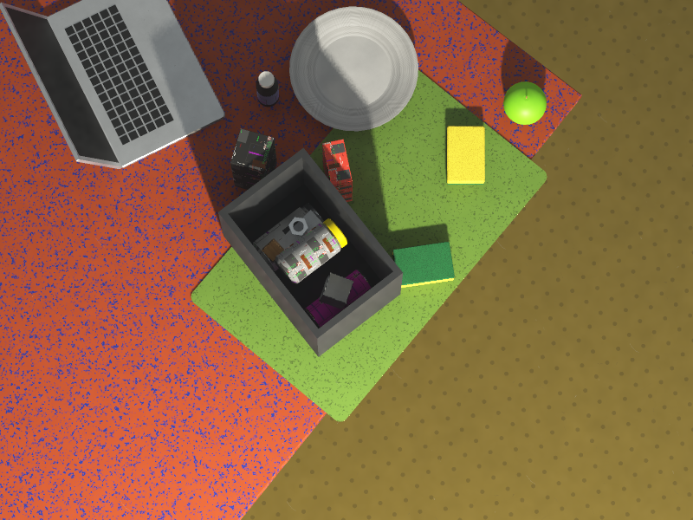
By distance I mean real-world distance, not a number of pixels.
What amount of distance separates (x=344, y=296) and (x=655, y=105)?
1370mm

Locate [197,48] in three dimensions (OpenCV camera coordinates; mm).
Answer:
(-294, -415, 4871)

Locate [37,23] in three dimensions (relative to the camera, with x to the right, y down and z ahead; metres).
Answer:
(-0.599, -0.458, 4.796)

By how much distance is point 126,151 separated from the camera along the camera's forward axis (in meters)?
4.818

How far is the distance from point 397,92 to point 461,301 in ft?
3.066

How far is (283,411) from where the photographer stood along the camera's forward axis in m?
4.732

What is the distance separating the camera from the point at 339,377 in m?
4.742

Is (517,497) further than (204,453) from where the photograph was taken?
Yes

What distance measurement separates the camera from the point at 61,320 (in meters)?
4.766

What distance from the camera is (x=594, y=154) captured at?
5.723 metres

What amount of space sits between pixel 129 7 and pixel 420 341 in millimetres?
1186

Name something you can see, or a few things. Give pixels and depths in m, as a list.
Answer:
- box (252, 159): 4.623 m
- laptop (116, 77): 4.846 m

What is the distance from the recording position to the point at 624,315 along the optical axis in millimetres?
5650

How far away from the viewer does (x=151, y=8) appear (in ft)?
15.992

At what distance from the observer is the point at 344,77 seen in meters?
4.853

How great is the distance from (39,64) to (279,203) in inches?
21.04

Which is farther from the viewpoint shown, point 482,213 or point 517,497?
point 517,497
